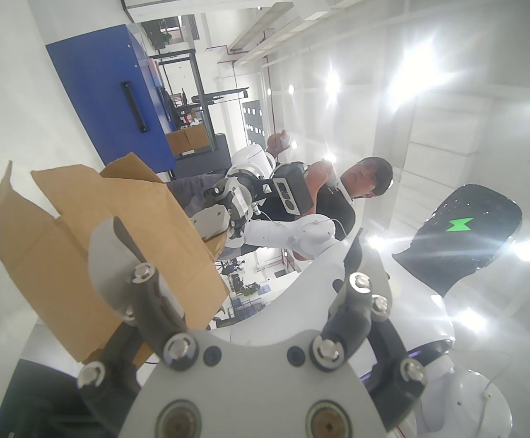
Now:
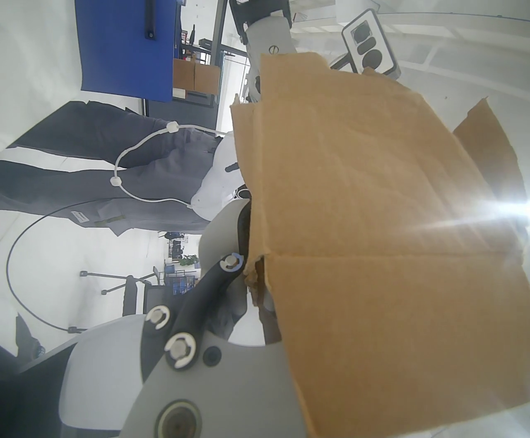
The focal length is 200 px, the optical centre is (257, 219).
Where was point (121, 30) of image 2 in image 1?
[124, 135]
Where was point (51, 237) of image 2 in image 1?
hidden
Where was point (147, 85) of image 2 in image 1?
[155, 163]
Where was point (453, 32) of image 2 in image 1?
out of view
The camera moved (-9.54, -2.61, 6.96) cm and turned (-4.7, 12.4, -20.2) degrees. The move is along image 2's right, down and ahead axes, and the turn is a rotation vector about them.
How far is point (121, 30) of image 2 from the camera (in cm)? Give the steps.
Same point in image 1: (124, 135)
Lens distortion: too large to triangulate
Depth by eye ≈ 39.1 cm
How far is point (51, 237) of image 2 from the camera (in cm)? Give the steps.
Same point in image 1: hidden, so can't triangulate
Depth by eye ≈ 133.6 cm
